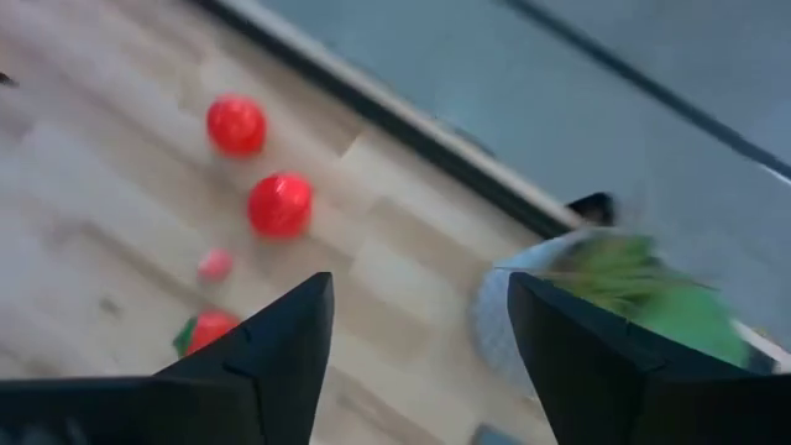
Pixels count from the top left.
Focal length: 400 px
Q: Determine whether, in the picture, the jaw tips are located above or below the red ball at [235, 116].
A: below
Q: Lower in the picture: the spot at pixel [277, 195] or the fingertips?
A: the fingertips
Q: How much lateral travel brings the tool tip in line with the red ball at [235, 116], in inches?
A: left 6.0 in
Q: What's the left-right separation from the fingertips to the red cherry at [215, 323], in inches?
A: left 6.1 in
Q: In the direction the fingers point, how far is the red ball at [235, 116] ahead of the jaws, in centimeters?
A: about 27.3 cm
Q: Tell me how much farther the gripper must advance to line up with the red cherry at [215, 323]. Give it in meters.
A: about 0.177 m
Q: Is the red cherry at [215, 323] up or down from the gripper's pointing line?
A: down
